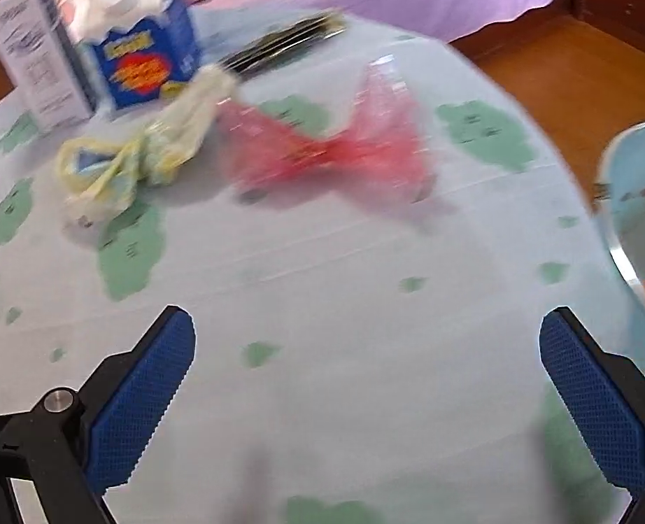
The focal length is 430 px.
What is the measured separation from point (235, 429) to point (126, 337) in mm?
74

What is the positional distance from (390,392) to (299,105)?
0.192m

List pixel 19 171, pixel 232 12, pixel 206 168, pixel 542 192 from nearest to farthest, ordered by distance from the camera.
pixel 542 192 < pixel 206 168 < pixel 19 171 < pixel 232 12

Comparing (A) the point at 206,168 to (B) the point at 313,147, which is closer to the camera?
(B) the point at 313,147

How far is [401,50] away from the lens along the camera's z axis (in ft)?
0.926

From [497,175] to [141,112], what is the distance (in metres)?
0.265

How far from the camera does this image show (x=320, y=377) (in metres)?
0.169

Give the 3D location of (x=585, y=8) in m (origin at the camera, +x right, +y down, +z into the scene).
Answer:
(1.140, -1.071, 1.376)

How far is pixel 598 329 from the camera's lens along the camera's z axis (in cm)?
15.4

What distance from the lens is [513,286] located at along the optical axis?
17.2 cm

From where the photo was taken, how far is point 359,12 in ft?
3.034

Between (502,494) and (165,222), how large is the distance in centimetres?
21.1

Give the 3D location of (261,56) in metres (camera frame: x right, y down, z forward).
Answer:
(-0.049, -0.153, 0.298)

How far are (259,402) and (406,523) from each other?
0.074 metres

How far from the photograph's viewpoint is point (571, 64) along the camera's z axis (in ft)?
4.138

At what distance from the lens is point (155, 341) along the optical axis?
0.097 metres

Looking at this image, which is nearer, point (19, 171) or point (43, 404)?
point (43, 404)

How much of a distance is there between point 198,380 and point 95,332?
67 mm

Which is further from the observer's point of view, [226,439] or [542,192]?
[542,192]

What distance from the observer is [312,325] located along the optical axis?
0.604 feet

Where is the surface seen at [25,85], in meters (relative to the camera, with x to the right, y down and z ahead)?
(-0.253, -0.131, 0.275)

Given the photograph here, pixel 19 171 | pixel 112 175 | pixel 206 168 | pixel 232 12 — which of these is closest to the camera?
pixel 112 175

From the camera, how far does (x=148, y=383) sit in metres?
0.092
